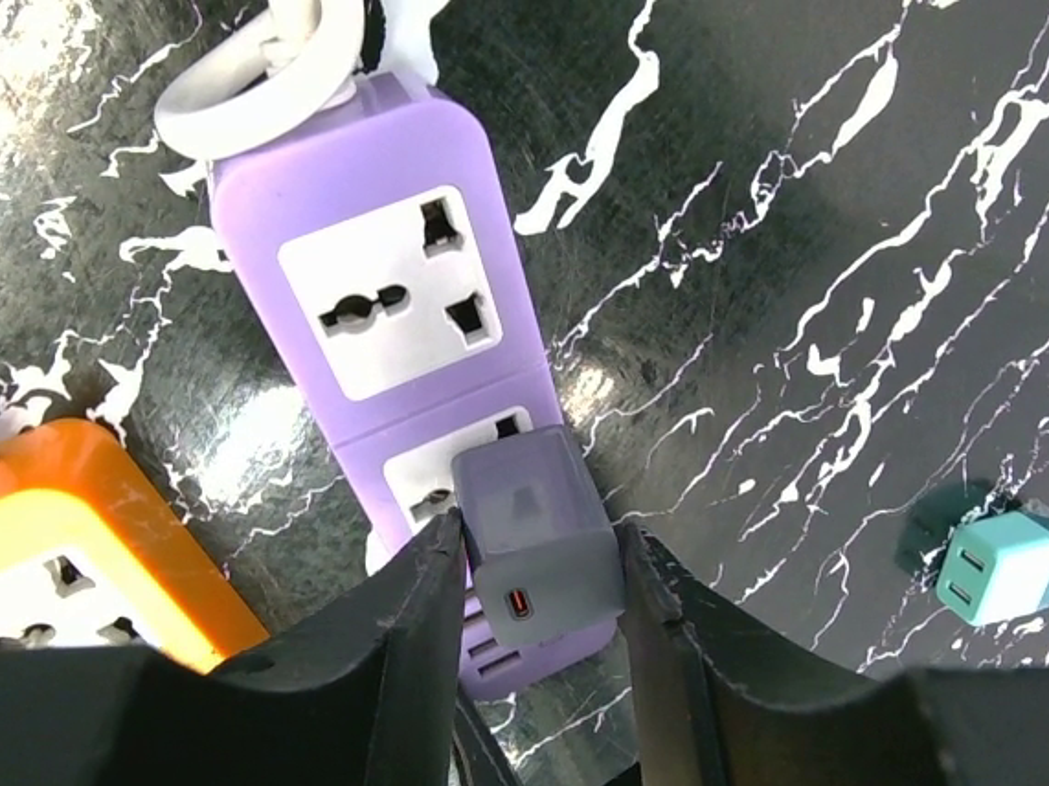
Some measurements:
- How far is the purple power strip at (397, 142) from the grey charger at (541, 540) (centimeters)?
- The vector from the purple power strip at (397, 142) to the grey charger at (541, 540) has a length of 7 centimetres.
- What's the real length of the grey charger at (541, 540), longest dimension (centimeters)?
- The overall length of the grey charger at (541, 540) works out to 4 centimetres.
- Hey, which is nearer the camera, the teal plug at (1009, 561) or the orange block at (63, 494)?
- Between the orange block at (63, 494) and the teal plug at (1009, 561), the nearer to the camera turns out to be the orange block.
